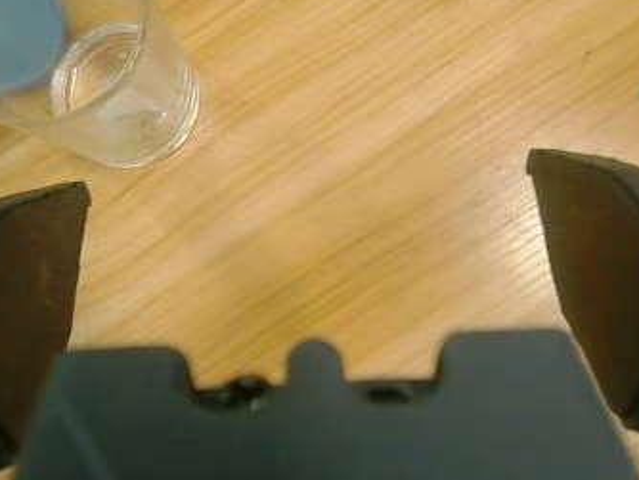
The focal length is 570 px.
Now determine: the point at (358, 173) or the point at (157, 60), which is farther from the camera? The point at (358, 173)
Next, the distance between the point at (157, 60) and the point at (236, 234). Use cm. 8.6 centimeters
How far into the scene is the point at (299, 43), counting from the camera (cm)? 25.9 centimeters
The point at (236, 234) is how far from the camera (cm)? 25.3 centimeters
